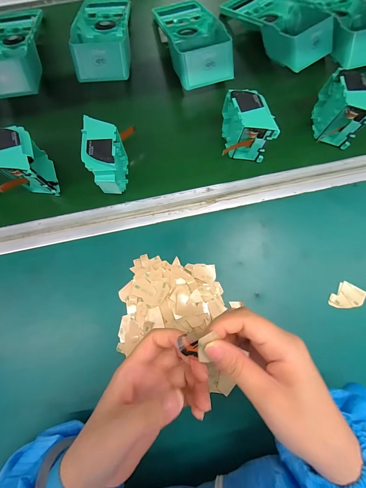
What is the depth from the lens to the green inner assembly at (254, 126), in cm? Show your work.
Edges: (250, 89), (250, 161)
Actual size parallel to the image plane ≈ 9.6 cm
Size in the image = 161 - 89 = 72 px
Focal length ≈ 250 px
Depth = focal length × actual size / size in the image = 250 × 9.6 / 72 = 33.3 cm
